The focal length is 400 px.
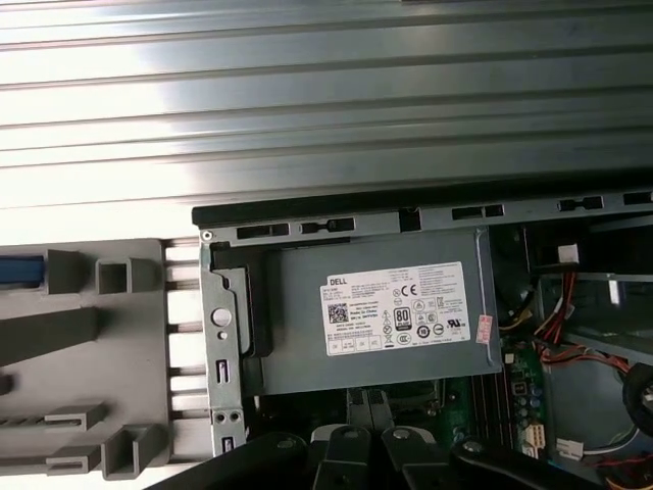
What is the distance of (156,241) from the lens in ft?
1.221

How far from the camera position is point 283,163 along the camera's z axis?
1.245 feet

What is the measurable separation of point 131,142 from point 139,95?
4.6cm

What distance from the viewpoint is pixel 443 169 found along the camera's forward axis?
379 mm

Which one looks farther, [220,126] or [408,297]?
[220,126]

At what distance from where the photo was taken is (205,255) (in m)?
0.206

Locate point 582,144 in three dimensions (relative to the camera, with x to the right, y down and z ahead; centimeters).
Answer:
(24.4, -10.0, 38.0)

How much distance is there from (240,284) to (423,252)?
0.098 meters

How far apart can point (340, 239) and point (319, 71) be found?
237 millimetres

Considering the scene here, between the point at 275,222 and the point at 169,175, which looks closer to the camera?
the point at 275,222

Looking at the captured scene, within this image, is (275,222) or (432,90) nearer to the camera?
(275,222)

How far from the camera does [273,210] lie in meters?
0.208

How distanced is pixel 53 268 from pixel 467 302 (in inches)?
12.98

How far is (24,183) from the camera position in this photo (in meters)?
0.379

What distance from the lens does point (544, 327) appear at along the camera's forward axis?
325 millimetres

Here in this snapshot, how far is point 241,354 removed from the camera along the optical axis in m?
0.203

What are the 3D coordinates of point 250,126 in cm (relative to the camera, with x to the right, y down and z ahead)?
(-7.2, -11.7, 38.1)

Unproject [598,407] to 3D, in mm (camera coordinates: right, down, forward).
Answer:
(247, 143, 361)

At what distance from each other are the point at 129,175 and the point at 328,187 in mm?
188

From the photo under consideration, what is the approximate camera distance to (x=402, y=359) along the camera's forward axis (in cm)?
21.6

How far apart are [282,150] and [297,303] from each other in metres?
0.206
